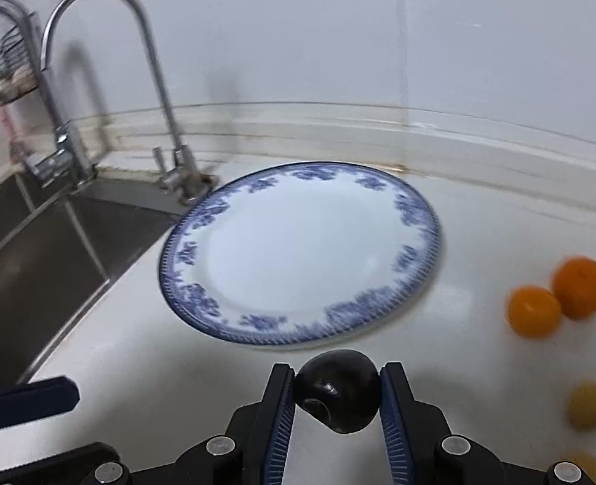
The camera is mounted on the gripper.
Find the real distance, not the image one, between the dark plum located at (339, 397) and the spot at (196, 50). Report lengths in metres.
Around 0.438 metres

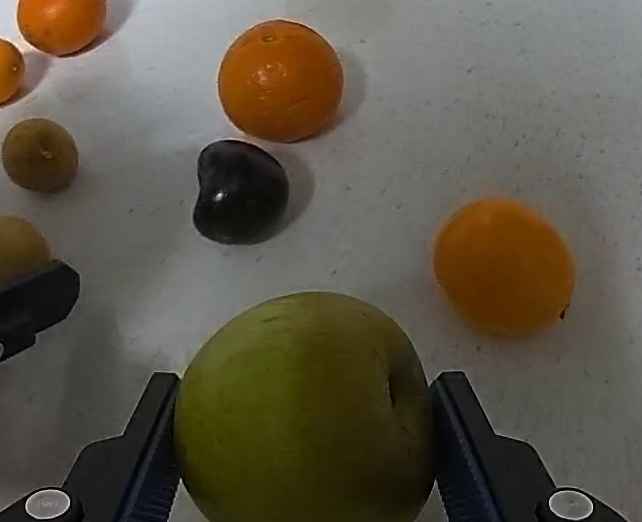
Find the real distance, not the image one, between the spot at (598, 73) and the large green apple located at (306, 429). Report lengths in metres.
Around 0.183 metres

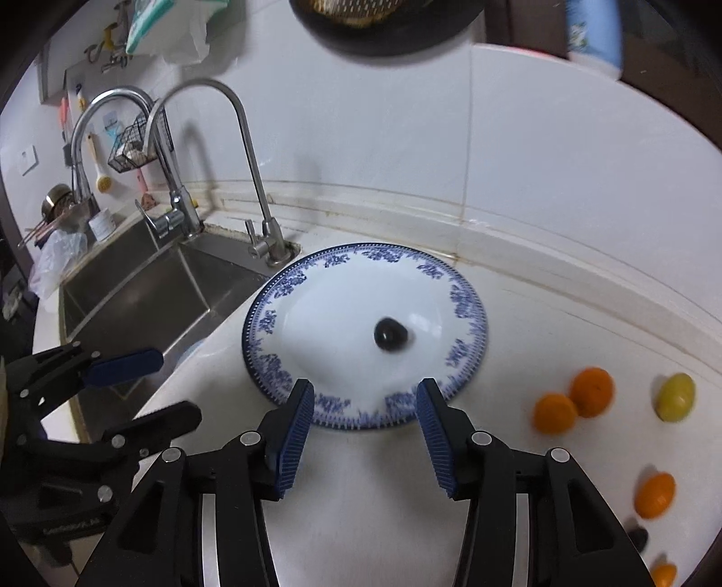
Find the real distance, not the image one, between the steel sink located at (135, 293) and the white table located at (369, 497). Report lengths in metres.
Around 0.557 metres

